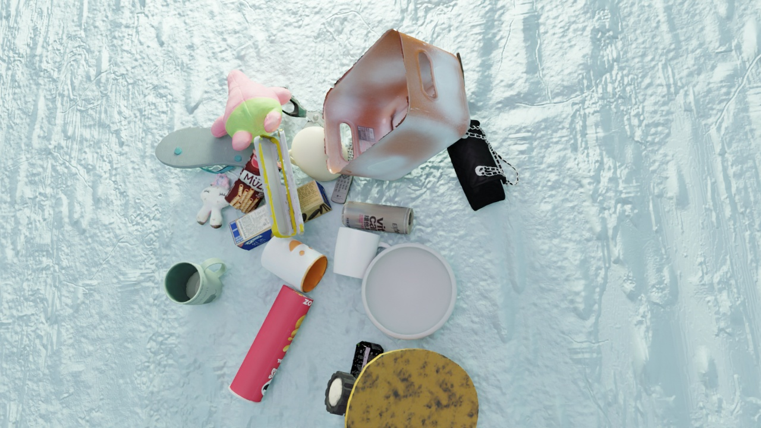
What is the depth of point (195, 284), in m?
1.06
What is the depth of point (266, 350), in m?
1.02
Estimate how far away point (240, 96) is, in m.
1.12
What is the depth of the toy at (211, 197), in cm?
117.5
